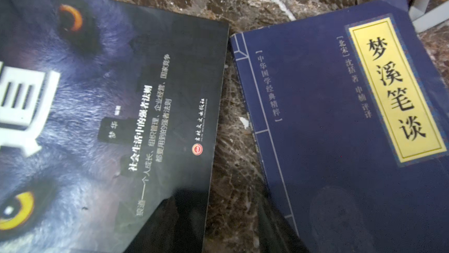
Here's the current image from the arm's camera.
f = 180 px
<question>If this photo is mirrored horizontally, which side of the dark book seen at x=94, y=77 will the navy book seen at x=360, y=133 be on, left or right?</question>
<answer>Left.</answer>
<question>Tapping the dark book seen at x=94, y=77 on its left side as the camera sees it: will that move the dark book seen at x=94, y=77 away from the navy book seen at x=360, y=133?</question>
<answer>No.</answer>
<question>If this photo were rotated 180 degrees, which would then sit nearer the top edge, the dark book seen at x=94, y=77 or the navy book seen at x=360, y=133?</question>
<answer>The navy book.</answer>
